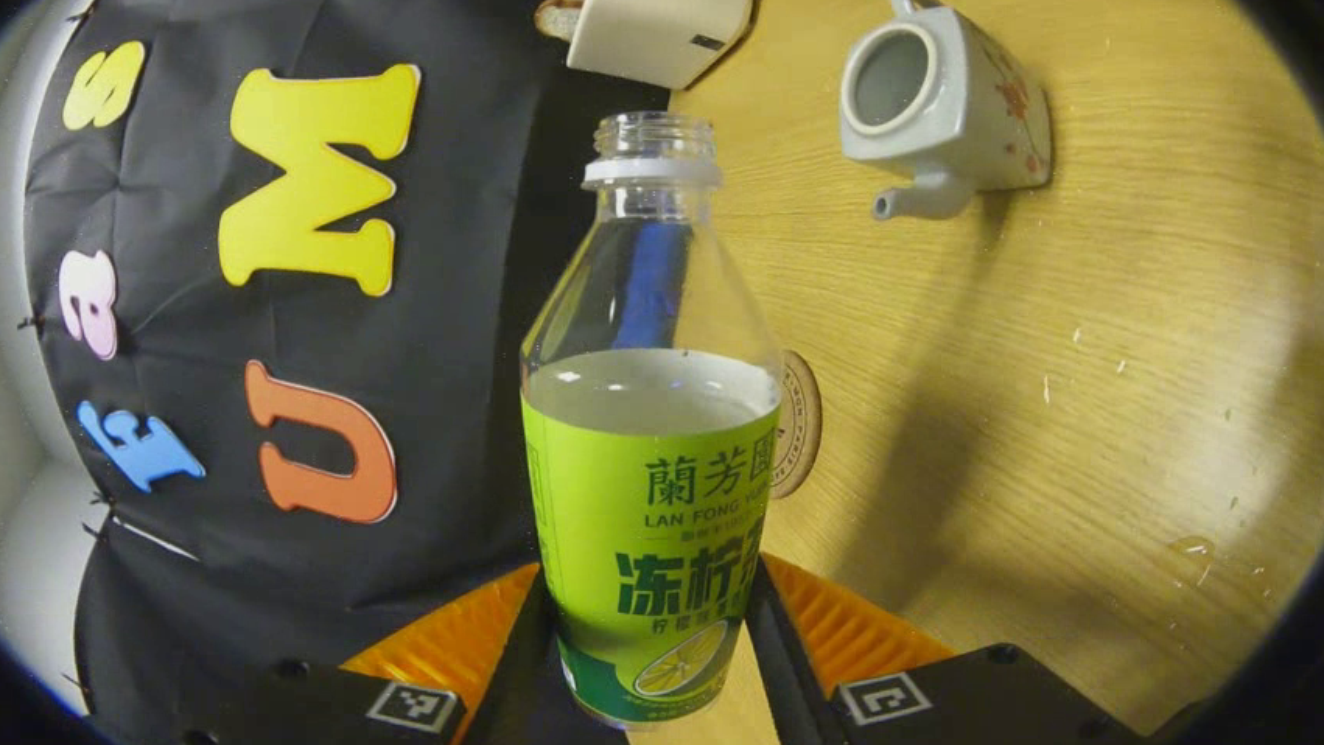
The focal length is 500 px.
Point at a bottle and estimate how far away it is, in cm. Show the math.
Position in the image: (646, 358)
Edges: (523, 420), (775, 420)
Size in the image = 775 - 523 = 252 px
True size ~ 5.3 cm
Distance = focal length * true size / size in the image = 500 * 5.3 / 252 = 10.5 cm
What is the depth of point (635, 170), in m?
0.10
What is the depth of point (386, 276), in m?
0.56
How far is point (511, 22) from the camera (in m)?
0.46
